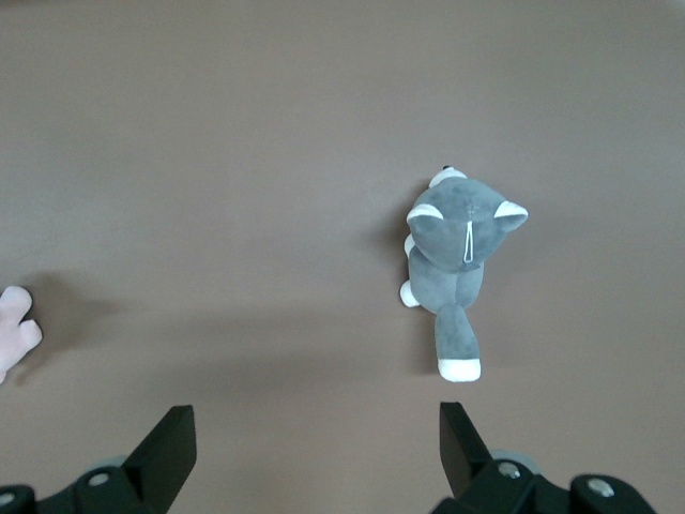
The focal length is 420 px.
tool tip to the husky plush at (457,262), distance please

36.4 cm

